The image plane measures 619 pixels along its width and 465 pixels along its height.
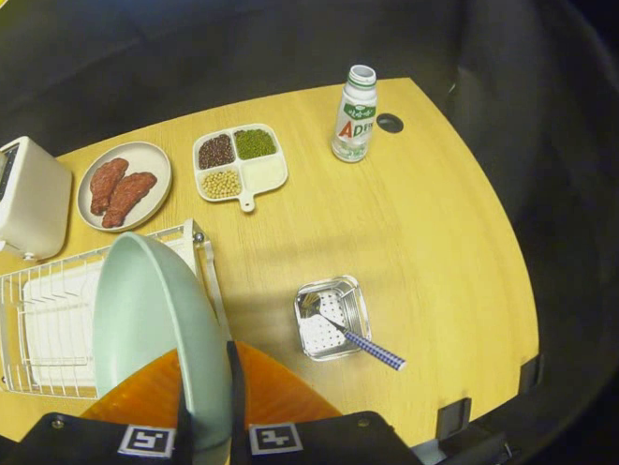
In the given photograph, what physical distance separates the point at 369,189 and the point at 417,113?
249mm

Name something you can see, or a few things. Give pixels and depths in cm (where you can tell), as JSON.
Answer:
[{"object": "white wire dish rack", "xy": [34, 326]}, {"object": "small bottle", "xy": [355, 115], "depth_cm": 40.5}, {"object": "pale green plate", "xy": [151, 317]}, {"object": "small metal basket", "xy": [347, 298], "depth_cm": 38.6}, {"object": "white toaster", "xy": [24, 200], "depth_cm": 33.2}, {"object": "spoon", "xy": [357, 337]}]

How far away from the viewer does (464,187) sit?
1.677 feet

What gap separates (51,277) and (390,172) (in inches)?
25.16

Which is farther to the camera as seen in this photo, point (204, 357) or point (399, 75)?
point (399, 75)

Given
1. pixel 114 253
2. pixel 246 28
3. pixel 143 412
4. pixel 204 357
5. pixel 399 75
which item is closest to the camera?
pixel 143 412

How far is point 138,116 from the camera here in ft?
1.950

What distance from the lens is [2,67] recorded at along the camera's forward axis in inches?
10.62

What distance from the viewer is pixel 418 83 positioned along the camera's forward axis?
79.3 centimetres

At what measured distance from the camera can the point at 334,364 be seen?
0.401m

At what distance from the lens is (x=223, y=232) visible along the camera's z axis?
0.463m

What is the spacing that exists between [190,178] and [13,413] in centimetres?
69.3

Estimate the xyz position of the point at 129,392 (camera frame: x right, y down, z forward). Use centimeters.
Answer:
(-5.8, 6.7, 8.1)

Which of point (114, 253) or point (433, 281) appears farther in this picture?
point (433, 281)

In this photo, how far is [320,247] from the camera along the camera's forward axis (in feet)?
1.513

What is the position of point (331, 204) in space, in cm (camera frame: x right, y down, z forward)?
(3.7, -4.9, 48.9)

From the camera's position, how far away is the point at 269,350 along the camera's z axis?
15.89 inches

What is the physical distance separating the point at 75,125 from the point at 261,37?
0.491m
